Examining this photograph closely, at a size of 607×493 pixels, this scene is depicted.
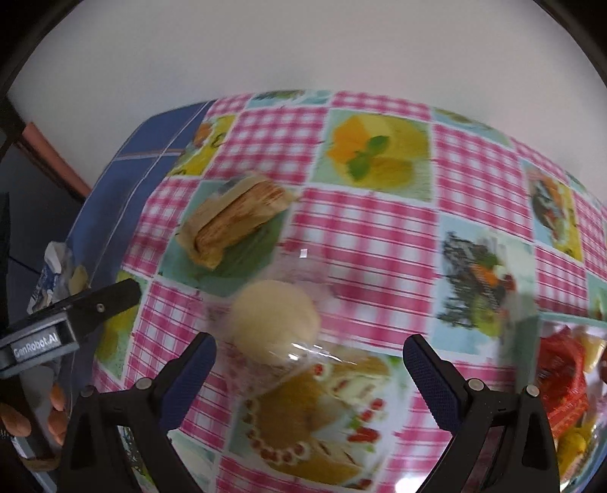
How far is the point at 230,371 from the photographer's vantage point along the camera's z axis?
0.518ft

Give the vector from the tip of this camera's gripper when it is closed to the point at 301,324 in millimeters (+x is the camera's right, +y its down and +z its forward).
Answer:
(-5, -3, 5)

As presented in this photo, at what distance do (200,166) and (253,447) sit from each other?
0.29 meters

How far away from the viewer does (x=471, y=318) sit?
0.15 metres

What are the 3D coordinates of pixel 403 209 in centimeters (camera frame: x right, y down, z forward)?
(8.2, -4.9, 18.5)

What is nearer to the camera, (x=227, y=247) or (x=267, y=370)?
(x=267, y=370)

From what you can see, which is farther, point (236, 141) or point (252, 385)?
point (236, 141)

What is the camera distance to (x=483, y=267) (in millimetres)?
157

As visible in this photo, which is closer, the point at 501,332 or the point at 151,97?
the point at 501,332

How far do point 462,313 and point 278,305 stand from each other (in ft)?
0.45

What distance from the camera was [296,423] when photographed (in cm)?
13.9

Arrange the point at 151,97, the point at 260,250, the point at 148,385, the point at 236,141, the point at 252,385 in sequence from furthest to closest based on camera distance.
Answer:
1. the point at 151,97
2. the point at 236,141
3. the point at 260,250
4. the point at 252,385
5. the point at 148,385

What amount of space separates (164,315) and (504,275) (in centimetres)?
30.6

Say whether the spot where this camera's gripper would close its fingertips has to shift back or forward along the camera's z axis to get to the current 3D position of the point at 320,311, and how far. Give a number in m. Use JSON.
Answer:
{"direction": "forward", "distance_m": 0.037}

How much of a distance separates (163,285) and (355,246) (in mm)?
178

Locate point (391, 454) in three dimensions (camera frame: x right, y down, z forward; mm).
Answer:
(60, 135, 120)

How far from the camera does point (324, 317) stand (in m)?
0.16

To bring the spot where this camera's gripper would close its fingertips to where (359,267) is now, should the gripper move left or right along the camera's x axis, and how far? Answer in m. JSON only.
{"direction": "right", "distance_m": 0.038}

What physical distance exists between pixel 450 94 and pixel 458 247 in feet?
0.68

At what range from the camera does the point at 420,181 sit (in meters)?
0.19

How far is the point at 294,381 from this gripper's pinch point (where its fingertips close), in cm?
5.0

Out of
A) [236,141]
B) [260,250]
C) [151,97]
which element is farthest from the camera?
[151,97]

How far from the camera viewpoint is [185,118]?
0.31m

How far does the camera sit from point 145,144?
1.007 ft

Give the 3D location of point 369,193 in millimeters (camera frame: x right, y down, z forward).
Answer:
(55, -64, 194)

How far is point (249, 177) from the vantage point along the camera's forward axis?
17.4 cm

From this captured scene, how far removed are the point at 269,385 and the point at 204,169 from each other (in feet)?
0.78
